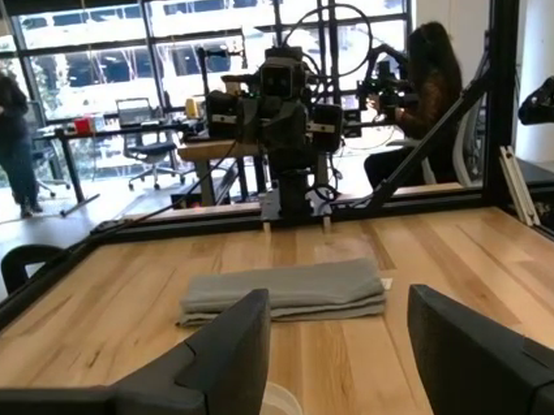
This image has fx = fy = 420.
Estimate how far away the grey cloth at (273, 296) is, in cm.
47.2
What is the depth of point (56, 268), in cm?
64.6
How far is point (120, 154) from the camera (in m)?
4.607
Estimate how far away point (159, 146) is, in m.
4.529
